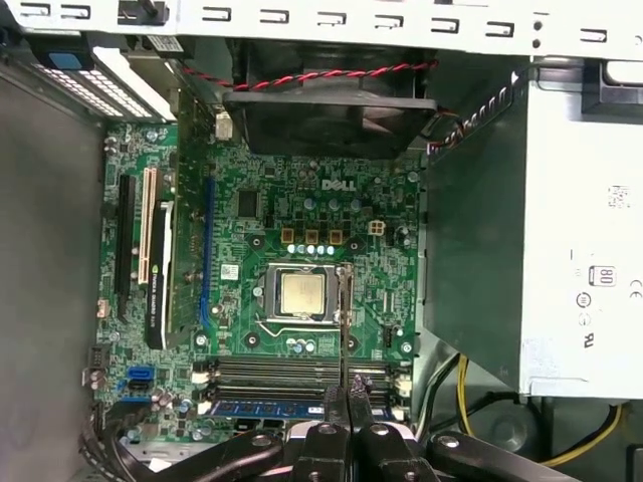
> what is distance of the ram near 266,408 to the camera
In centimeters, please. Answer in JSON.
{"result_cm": 29}
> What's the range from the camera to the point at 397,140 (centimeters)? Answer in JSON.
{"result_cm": 22}
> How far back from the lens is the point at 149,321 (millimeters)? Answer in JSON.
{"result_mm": 234}
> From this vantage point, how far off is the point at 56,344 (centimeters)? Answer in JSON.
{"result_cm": 26}
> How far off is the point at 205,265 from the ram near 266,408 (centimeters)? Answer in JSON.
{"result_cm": 11}
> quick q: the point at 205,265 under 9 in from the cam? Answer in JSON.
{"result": false}
